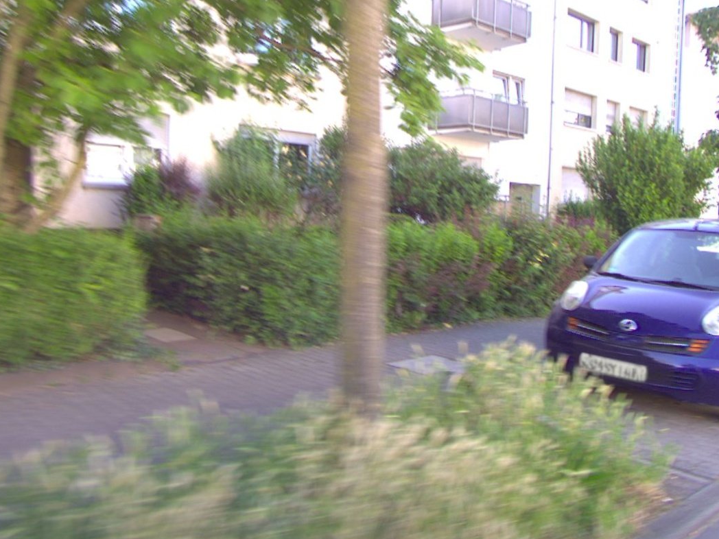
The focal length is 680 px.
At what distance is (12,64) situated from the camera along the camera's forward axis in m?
5.37

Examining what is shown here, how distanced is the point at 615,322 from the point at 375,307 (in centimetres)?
312

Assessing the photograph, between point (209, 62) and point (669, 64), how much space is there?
102 ft

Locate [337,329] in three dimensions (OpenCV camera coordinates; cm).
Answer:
(-25, 64, 765)

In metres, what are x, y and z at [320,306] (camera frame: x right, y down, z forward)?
(-0.44, 0.39, 7.49)

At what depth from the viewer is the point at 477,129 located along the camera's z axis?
19.3 meters

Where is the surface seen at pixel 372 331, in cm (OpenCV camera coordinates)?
(14, 69, 807)

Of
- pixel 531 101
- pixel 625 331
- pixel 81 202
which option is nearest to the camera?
pixel 625 331

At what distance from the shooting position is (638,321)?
18.3ft

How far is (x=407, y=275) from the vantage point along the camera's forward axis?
335 inches

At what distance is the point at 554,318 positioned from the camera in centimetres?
612

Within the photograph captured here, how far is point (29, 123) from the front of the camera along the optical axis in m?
5.37

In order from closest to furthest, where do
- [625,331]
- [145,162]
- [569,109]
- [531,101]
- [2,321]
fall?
[2,321]
[625,331]
[145,162]
[531,101]
[569,109]

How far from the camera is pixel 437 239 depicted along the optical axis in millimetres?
8731

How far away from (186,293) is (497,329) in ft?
12.7

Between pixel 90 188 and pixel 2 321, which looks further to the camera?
pixel 90 188

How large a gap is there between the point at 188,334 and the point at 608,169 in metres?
9.33

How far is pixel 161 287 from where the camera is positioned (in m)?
9.07

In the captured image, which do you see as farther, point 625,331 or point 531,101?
point 531,101

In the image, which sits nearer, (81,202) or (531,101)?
(81,202)

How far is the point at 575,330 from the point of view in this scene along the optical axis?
5895mm

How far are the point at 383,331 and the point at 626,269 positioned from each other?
2.74 metres

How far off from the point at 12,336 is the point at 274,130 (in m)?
10.9
